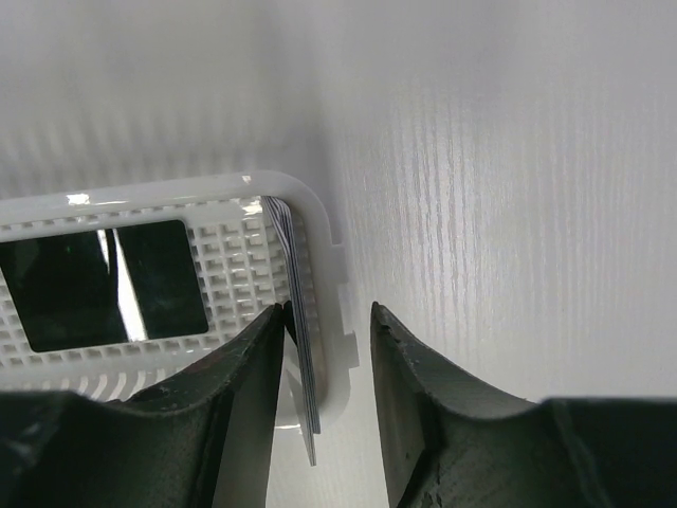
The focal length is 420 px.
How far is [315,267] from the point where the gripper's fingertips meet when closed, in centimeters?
4.0

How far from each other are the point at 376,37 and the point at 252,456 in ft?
0.488

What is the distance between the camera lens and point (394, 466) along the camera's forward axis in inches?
3.59

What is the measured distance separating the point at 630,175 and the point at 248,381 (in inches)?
7.16

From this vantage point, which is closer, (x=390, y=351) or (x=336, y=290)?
(x=390, y=351)

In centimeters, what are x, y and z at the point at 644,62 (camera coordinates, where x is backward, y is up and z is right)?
(-16.3, 7.7, 12.2)

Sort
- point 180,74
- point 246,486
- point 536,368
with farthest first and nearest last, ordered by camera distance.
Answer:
point 536,368 > point 180,74 > point 246,486

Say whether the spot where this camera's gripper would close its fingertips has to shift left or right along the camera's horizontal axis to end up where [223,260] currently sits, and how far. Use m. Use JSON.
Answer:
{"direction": "left", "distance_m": 0.046}

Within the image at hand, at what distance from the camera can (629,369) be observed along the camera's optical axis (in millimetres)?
207

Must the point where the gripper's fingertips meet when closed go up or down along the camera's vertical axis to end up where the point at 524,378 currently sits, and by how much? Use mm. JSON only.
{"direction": "down", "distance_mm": 41}

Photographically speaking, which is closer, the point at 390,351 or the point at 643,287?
the point at 390,351

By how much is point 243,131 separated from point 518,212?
122mm

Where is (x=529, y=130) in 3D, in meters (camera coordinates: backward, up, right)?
(-0.170, 0.052, 0.079)

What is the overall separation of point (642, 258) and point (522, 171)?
7.3 cm

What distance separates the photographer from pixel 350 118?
167mm

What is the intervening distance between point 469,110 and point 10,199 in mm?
195

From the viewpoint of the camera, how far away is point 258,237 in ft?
0.585

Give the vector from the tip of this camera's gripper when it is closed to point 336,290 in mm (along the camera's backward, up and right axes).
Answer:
(-40, 5, 3)

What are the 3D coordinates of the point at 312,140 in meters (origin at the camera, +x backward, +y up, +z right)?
(-0.169, 0.048, -0.011)

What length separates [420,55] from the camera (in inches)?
6.31

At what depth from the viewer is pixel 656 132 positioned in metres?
0.171

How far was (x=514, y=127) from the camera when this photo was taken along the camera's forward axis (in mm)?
169

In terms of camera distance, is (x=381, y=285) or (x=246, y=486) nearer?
(x=246, y=486)

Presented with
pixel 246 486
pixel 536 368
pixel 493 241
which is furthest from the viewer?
pixel 536 368

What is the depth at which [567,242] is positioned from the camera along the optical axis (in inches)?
7.29

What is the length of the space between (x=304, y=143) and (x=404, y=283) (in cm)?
7.6

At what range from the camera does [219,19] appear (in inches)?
6.11
